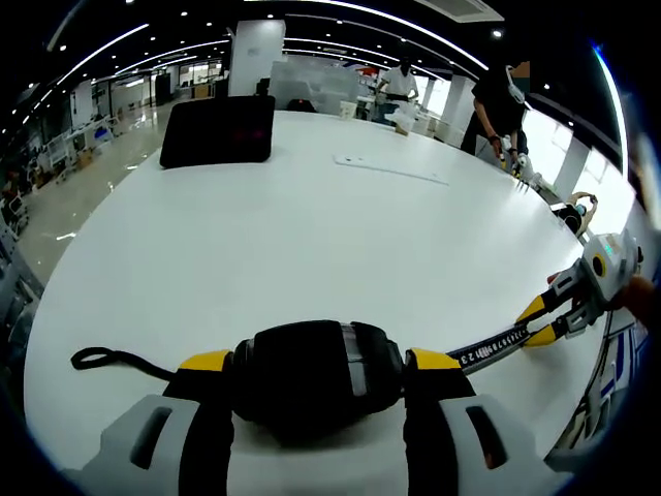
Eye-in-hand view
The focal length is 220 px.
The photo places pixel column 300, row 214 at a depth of 27 cm.
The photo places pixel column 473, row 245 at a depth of 29 cm.
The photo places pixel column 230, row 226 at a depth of 24 cm.
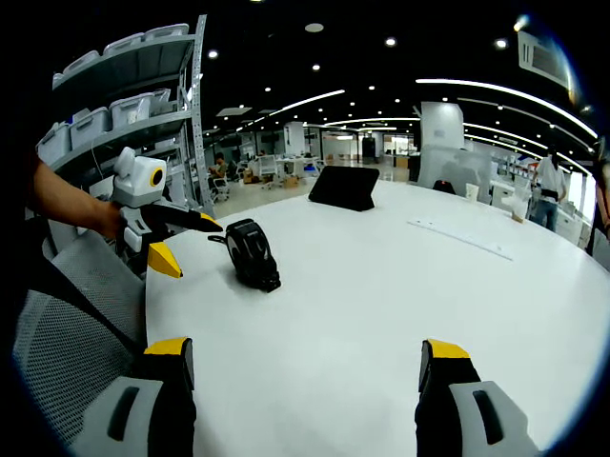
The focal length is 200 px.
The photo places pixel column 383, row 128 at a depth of 473 cm.
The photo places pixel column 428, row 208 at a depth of 59 cm.
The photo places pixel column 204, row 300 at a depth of 25 cm.
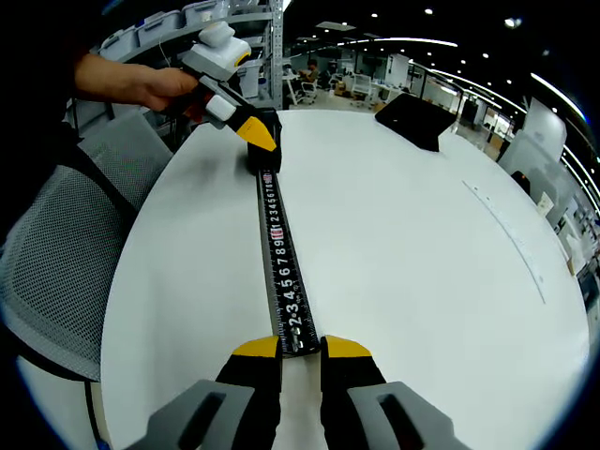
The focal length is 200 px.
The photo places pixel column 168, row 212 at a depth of 21 cm.
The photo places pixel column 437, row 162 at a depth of 34 cm.
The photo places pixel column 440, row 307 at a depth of 14 cm.
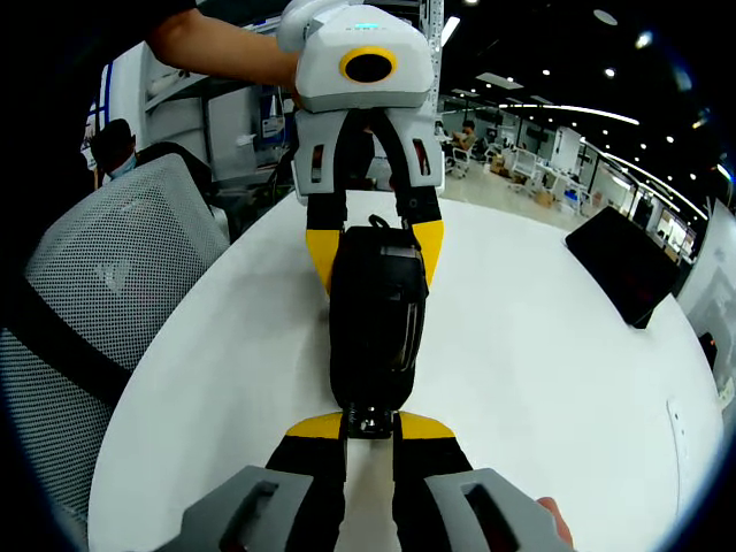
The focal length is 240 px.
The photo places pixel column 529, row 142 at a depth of 358 cm.
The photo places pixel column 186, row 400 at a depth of 12 cm.
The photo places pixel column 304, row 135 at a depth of 13 cm.
